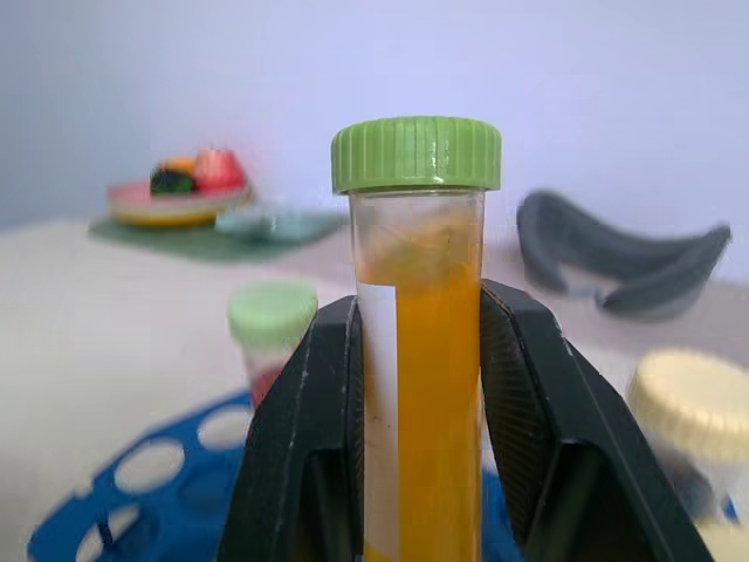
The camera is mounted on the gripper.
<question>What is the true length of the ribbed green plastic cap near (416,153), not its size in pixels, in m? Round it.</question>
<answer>0.03 m</answer>
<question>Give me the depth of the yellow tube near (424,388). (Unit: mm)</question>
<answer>85 mm</answer>
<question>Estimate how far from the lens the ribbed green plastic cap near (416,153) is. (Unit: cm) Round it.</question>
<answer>8 cm</answer>
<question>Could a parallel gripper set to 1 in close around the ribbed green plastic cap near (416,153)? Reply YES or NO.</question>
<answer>YES</answer>
